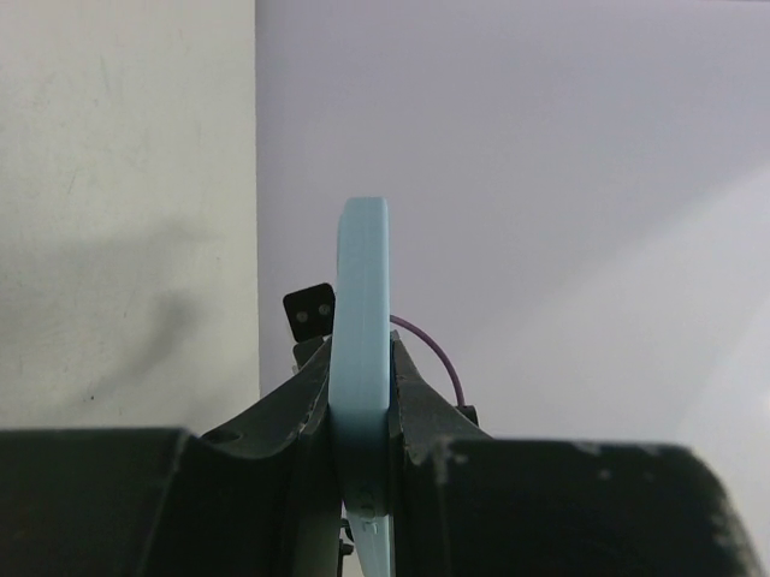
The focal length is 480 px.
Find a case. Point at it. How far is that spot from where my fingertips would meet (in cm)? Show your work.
Where the fingertips would meet: at (366, 348), depth: about 14.9 cm
Case: at (362, 302), depth: about 10.5 cm
Ahead = object depth - fingertip depth = 10.5 - 14.9 = -4.4 cm
Right of the fingertips: about 0.1 cm
Down from the fingertips: about -1.5 cm
Total distance = sqrt(ahead^2 + right^2 + down^2) = sqrt((-4.4)^2 + 0.1^2 + (-1.5)^2) = 4.6 cm
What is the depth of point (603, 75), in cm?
76.2
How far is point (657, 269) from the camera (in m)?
0.817
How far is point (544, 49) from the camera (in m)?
0.750
